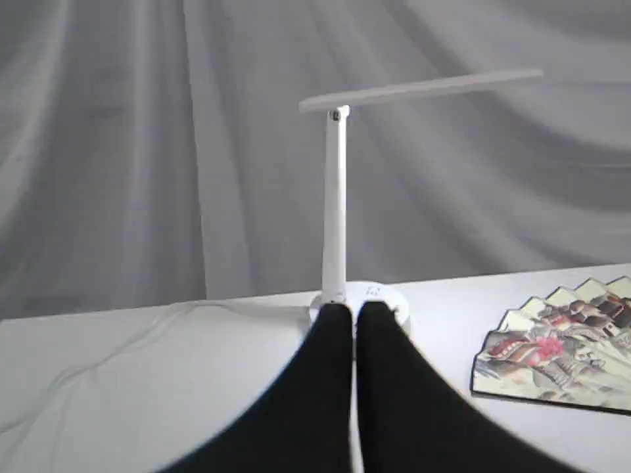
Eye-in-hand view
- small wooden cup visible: No
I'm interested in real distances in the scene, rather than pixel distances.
- spatial distance the spot at <7, 304> to the spot at <79, 28>: 81.2 cm
- the lamp at <334, 216> depth value: 78.0 cm
- true distance the fan at <628, 345> to the spot at <167, 315>: 64.9 cm
- distance from camera to the spot at <211, 411>: 72.9 cm
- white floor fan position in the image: No white floor fan in this image
